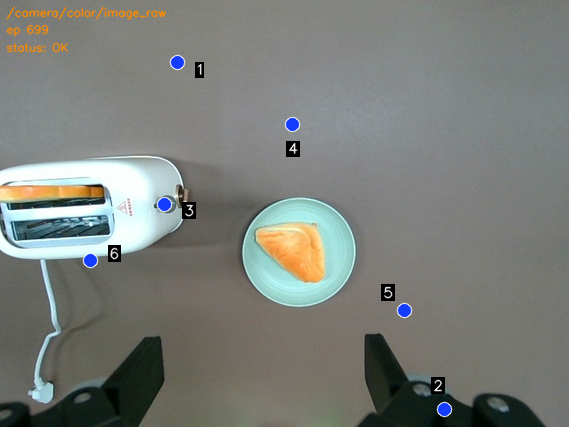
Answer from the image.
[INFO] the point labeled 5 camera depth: 25.7 inches.
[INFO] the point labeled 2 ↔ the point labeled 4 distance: 21.4 inches.
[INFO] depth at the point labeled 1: 22.5 inches.
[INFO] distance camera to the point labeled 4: 23.3 inches.
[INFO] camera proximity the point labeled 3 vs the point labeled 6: The point labeled 3.
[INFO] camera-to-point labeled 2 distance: 3.5 inches.
